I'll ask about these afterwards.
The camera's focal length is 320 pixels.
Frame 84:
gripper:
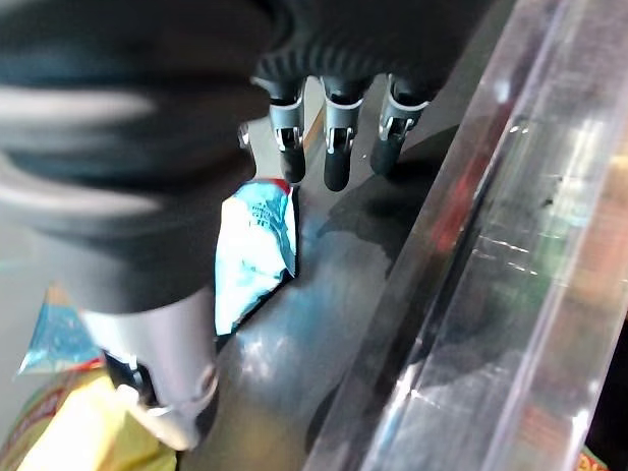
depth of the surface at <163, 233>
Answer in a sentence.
The surface at <163, 233> lies at roughly 5.2 cm from the camera.
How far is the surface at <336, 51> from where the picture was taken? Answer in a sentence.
The image puts the surface at <336, 51> at a depth of 7.2 cm.
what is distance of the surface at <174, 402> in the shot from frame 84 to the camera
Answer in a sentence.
The depth of the surface at <174, 402> in the shot from frame 84 is 7.0 cm.
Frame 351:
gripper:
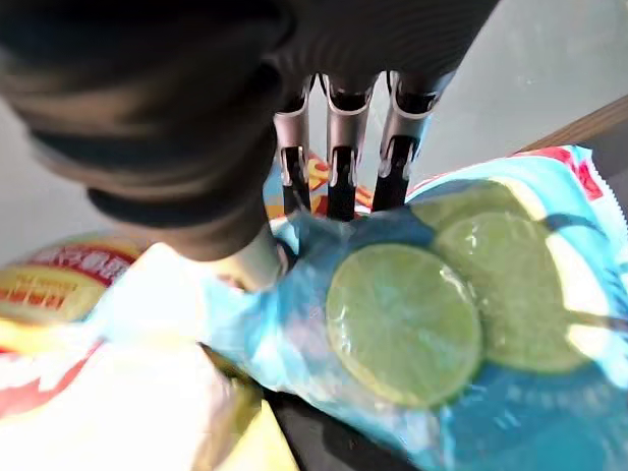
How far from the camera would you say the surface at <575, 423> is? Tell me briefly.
The depth of the surface at <575, 423> is 8.4 cm.
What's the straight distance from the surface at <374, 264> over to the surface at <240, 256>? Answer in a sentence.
The straight-line distance between the surface at <374, 264> and the surface at <240, 256> is 4.7 cm.
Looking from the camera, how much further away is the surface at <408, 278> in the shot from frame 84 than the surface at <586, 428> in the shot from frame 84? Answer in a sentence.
The difference in camera distance, the surface at <408, 278> in the shot from frame 84 minus the surface at <586, 428> in the shot from frame 84, is 3.6 cm.
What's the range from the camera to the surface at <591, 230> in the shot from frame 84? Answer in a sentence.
The surface at <591, 230> in the shot from frame 84 is at a depth of 9.1 cm.
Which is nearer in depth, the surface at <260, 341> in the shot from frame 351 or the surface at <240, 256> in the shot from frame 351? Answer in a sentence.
Of the surface at <260, 341> in the shot from frame 351 and the surface at <240, 256> in the shot from frame 351, the camera is closer to the surface at <240, 256> in the shot from frame 351.
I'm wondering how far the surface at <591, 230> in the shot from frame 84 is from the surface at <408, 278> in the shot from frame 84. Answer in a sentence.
As the crow flies, the surface at <408, 278> in the shot from frame 84 to the surface at <591, 230> in the shot from frame 84 is 4.9 cm.
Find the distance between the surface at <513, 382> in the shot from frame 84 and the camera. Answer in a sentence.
The surface at <513, 382> in the shot from frame 84 has a depth from the camera of 8.4 cm.
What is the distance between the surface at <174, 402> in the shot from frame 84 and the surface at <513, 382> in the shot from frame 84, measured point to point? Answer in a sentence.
The surface at <513, 382> in the shot from frame 84 lies at a distance from the surface at <174, 402> in the shot from frame 84 of about 8.4 cm.
